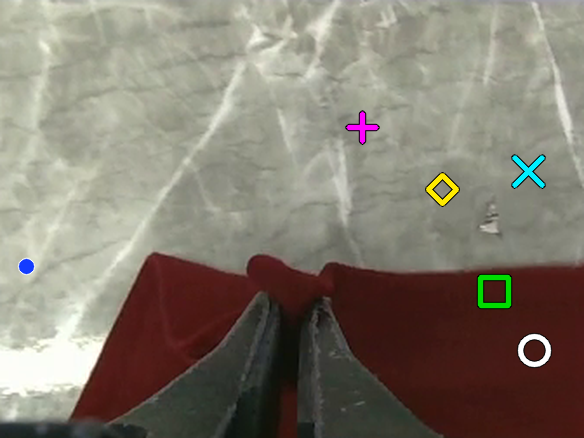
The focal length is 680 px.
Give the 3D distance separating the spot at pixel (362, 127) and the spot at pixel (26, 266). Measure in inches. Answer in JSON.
{"estimate_in": 5.1}
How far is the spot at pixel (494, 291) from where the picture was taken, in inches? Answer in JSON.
{"estimate_in": 9.7}
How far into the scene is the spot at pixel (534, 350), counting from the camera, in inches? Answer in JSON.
{"estimate_in": 9.4}
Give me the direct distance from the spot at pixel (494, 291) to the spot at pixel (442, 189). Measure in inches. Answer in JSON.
{"estimate_in": 1.7}
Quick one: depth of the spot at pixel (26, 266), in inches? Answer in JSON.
{"estimate_in": 9.1}
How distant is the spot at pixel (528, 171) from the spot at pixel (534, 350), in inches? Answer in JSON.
{"estimate_in": 2.8}
